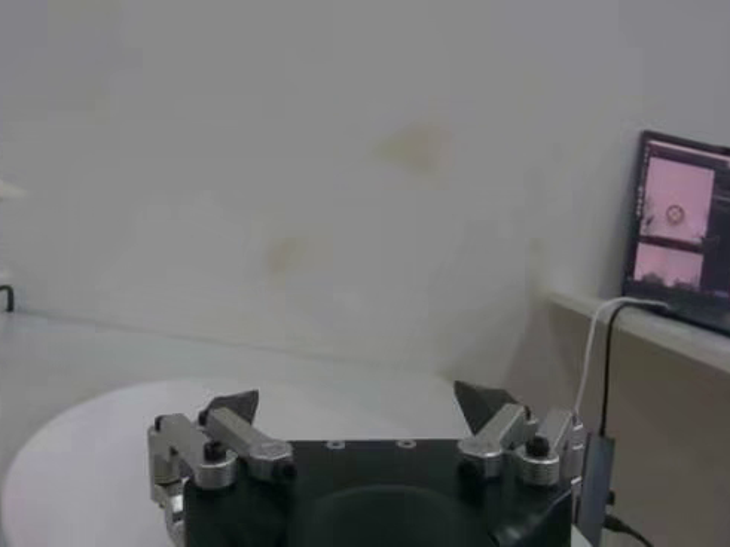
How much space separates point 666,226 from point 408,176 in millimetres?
395

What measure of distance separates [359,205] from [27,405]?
18.20 inches

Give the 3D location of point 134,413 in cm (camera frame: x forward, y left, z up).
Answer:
(40.4, 19.7, -12.0)

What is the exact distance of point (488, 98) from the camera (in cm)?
71.6

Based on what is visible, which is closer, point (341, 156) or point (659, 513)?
point (341, 156)

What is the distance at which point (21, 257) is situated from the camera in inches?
25.03

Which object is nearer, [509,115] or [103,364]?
[103,364]

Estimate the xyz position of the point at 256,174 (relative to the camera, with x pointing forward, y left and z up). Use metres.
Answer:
(0.675, 0.151, 0.137)

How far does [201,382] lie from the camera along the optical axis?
1.552 feet

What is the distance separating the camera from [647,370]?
2.463 feet

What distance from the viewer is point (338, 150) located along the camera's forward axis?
689 millimetres

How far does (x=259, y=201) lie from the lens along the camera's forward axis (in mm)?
679

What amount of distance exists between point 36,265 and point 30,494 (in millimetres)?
471

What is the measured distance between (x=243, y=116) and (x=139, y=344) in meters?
0.33

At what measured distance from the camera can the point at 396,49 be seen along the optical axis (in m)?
0.69

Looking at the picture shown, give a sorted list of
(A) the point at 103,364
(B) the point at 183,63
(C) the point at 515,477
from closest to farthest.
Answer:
(C) the point at 515,477
(A) the point at 103,364
(B) the point at 183,63

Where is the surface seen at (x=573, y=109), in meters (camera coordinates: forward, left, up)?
(0.738, -0.304, 0.241)

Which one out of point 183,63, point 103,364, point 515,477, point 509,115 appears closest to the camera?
point 515,477

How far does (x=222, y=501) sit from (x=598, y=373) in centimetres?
56.2

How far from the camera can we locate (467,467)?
0.504 feet

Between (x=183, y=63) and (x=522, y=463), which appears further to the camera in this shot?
(x=183, y=63)

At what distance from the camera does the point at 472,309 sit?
0.75m

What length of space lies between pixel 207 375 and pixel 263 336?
0.479 feet
